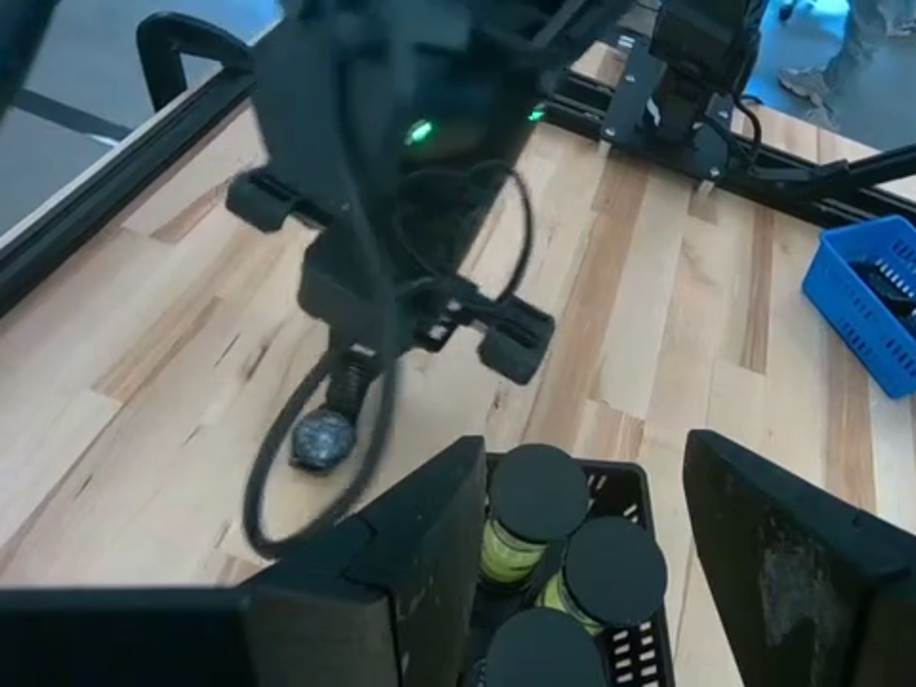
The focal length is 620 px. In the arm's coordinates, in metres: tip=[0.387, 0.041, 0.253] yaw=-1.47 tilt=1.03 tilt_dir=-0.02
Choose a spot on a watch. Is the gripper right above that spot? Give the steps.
Watch: pixel (323, 443)
Spot straight below the gripper: below the picture
Gap right in the picture ≈ -0.086 m
Gap up in the picture ≈ 0.124 m
Picture right, in the arm's axes = (cos(yaw), sin(yaw)) = (cos(-1.47), sin(-1.47)) = (0.101, -0.995)
Picture up, in the arm's axes = (-sin(yaw), cos(yaw)) = (0.995, 0.101)
Move = gap right * picture right + gap up * picture up = -0.086 * (0.101, -0.995) + 0.124 * (0.995, 0.101) = (0.115, 0.098) m
Target = tip + move = (0.387, 0.041) + (0.115, 0.098) = (0.502, 0.139) m
Length of the move = sqrt(0.115^2 + 0.098^2) = 0.151 m
Lined up (within 0.02 m)? 0.151 >= 0.02, so no
